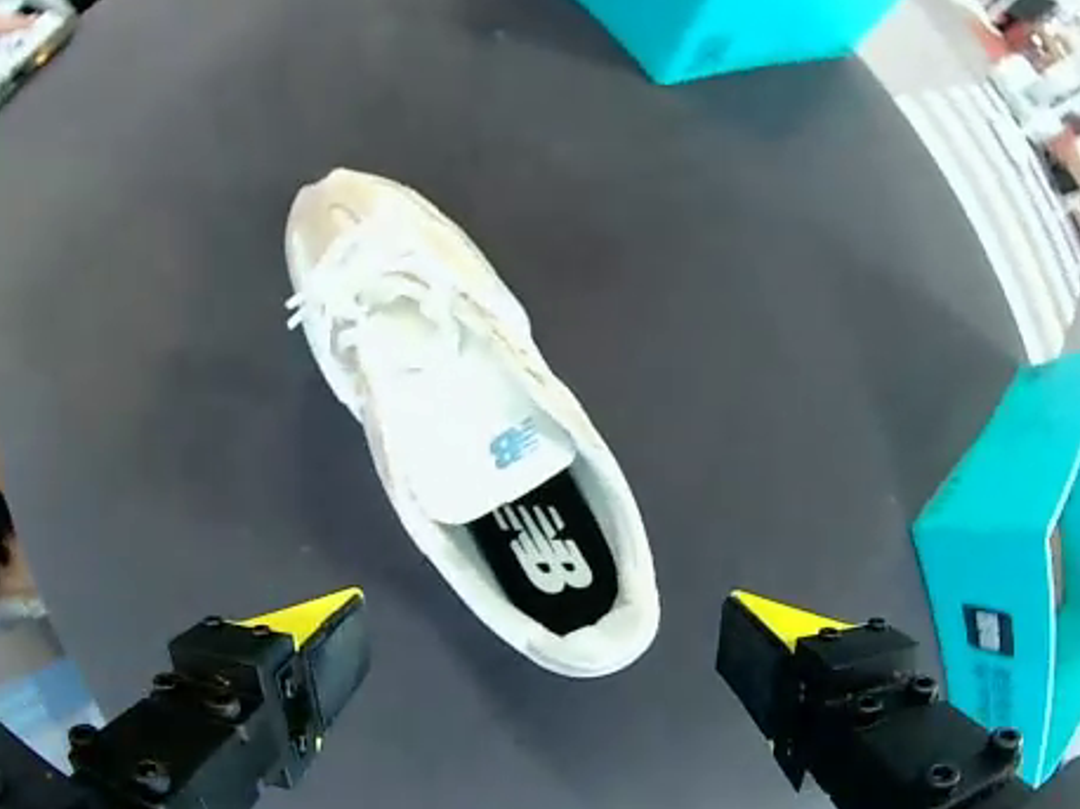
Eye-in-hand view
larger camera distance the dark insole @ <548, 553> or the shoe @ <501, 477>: The dark insole.
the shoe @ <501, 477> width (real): 0.08 m.
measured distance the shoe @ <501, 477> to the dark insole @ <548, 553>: 0.07 m.
